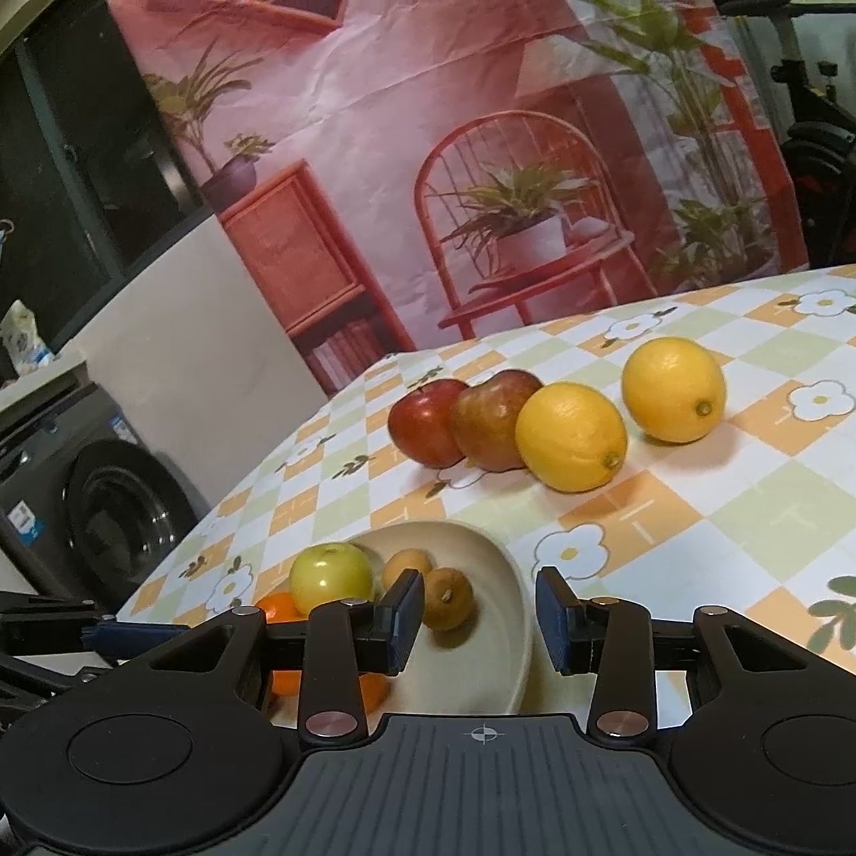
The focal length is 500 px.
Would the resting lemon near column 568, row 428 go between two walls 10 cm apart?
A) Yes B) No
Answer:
A)
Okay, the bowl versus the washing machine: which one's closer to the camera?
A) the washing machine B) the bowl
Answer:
B)
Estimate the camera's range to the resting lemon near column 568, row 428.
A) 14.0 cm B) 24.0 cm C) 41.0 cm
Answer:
B)
